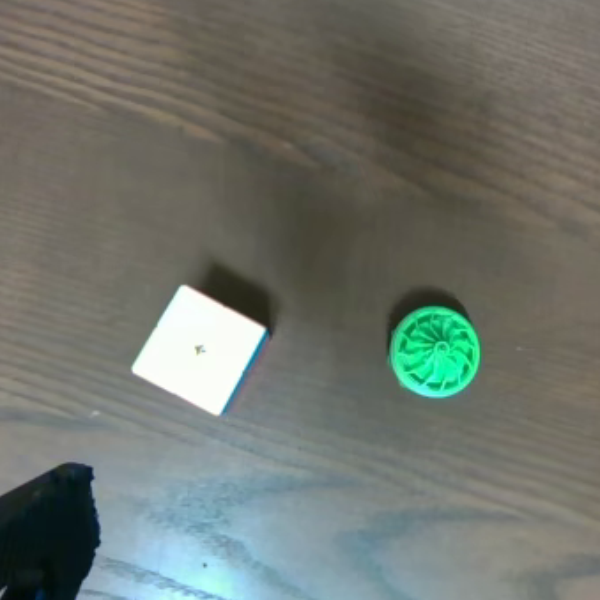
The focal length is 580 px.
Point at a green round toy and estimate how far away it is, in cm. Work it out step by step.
Position in the image: (434, 346)
Edge pixels: (390, 352), (480, 352)
Apparent span = 480 - 390 = 90 px
Real span ≈ 5.2 cm
Distance from the camera = focal length · real span / apparent span = 580 · 5.2 / 90 = 33.5 cm
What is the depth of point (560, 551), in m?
0.34
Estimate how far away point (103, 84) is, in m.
0.36
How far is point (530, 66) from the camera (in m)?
0.40
